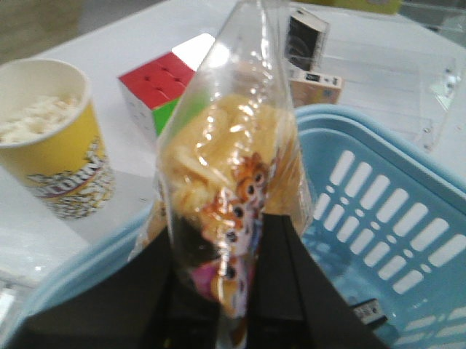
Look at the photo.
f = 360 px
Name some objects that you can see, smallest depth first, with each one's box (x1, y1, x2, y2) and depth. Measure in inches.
small black object: [7, 215, 387, 349], 2.7 in
blue plastic basket: [0, 207, 150, 345], 9.4 in
small black object: [351, 299, 388, 330], 13.1 in
blue plastic basket: [297, 105, 466, 349], 13.3 in
yellow popcorn cup: [0, 59, 114, 220], 14.4 in
Rubik's cube: [119, 52, 195, 140], 18.3 in
small brown box: [289, 67, 344, 107], 19.2 in
clear acrylic box: [314, 39, 462, 151], 23.2 in

